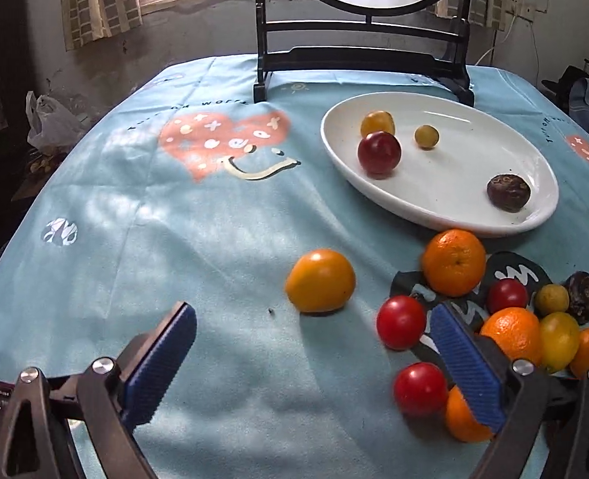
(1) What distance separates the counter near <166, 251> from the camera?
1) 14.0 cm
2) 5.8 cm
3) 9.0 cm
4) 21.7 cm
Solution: 4
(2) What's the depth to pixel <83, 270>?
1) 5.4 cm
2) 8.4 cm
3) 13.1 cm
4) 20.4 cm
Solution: 4
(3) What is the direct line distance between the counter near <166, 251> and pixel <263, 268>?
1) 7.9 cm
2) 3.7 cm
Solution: 1
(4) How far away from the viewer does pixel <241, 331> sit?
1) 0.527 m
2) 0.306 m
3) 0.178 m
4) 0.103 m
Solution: 3
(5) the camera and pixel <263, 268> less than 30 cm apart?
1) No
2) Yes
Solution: 2
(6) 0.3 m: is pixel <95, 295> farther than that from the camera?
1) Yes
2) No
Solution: 2
